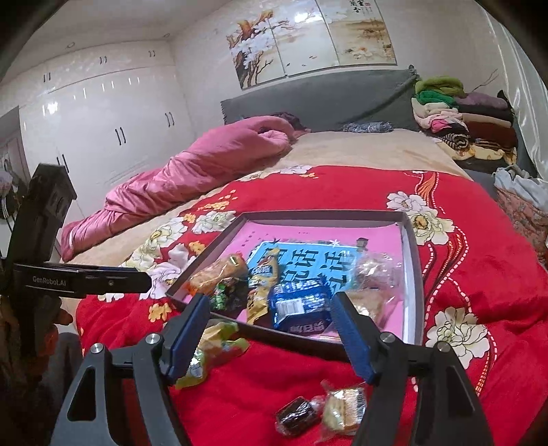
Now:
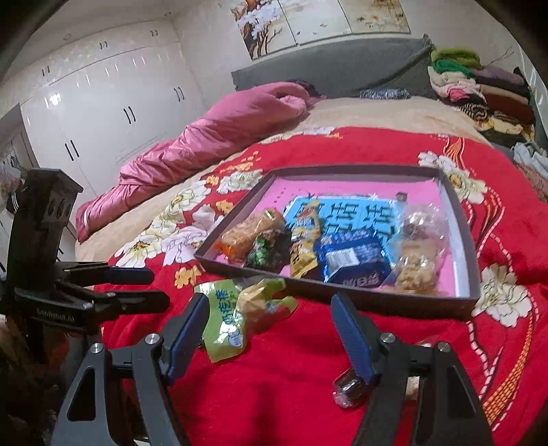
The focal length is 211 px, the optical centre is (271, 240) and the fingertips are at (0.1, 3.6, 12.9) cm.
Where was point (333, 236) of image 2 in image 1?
[285, 286]
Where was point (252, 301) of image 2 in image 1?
[210, 340]
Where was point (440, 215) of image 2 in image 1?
[392, 264]
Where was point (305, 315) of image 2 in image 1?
[256, 355]
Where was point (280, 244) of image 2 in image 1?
[239, 290]
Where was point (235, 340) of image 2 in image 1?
[196, 372]
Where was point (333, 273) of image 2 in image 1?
[281, 321]
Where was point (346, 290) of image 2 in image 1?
[290, 337]
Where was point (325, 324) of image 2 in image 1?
[273, 363]
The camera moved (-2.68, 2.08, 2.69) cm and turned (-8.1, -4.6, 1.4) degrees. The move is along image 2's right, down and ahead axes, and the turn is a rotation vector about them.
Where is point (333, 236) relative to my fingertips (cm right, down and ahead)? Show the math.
Match in image 1: (285, 286)
Lens distortion: small
With the camera's turn undone = (285, 286) rotated by (8.1, 4.6, -1.4) degrees = (302, 255)
Disparity in x = 302 - 333 = -31 px
Pixels from centre = 302 - 271 = 31 px
Depth = (focal length × move right - pixels from centre × move ahead) / disparity = (211 × (-2.68) - 31 × 2.69) / (-31) = (-565.48 - 83.39) / (-31) = -648.87 / (-31) = 20.9 cm
Right of the camera ≈ 6.3 cm
Down from the camera ≈ -0.3 cm
Offset = (right, down, depth) - fingertips = (6.3, -0.3, 20.9) - (0.1, 3.6, 12.9) = (6.2, -3.9, 8.0) cm
Between the fingers? no
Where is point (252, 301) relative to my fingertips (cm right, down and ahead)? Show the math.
Match in image 1: (210, 340)
Lens distortion: too large to triangulate
Depth by eye ≈ 17.5 cm
Right of the camera ≈ -1.6 cm
Down from the camera ≈ 5.3 cm
Offset = (right, down, depth) - fingertips = (-1.6, 5.3, 17.5) - (0.1, 3.6, 12.9) = (-1.7, 1.7, 4.6) cm
Between the fingers? no
